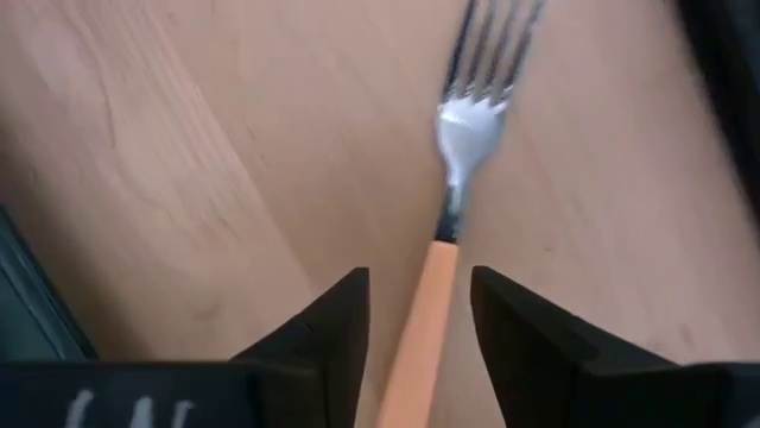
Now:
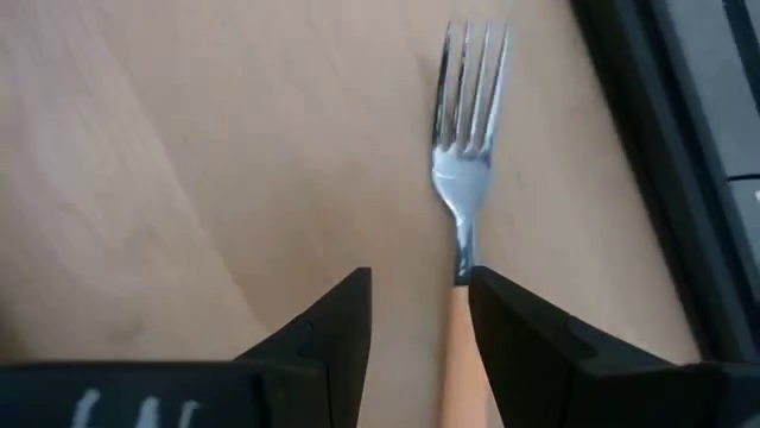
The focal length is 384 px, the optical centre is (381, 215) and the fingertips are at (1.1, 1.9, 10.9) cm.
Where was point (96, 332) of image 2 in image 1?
[185, 315]
